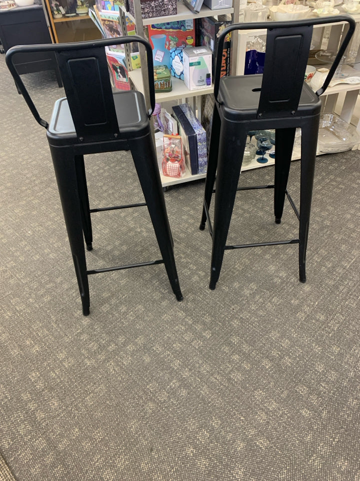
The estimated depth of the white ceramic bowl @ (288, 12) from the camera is 220 cm.
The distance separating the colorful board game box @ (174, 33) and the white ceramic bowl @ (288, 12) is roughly 50 cm.
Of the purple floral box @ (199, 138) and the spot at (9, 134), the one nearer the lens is the purple floral box @ (199, 138).
